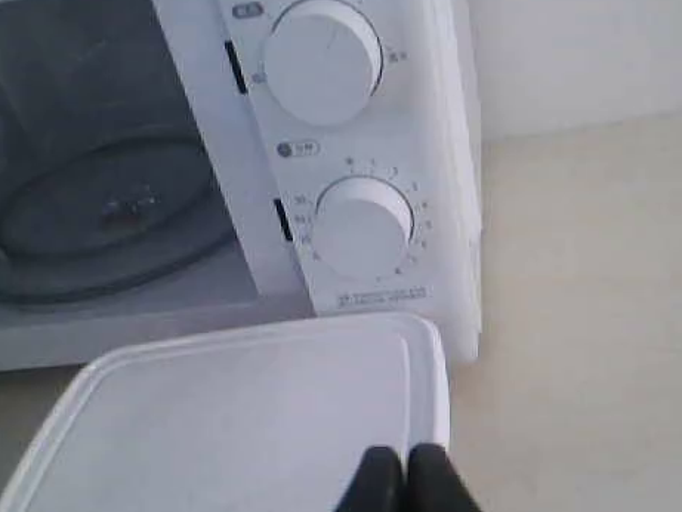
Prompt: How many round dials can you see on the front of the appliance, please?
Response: Two dials

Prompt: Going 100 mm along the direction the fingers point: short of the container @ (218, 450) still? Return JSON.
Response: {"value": true}

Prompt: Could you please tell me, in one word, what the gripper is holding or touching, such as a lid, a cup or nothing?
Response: Lid

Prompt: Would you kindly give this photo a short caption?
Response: White lid before a microwave

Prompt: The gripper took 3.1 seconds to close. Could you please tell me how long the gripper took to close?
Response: The gripper took 3.1 seconds to close.

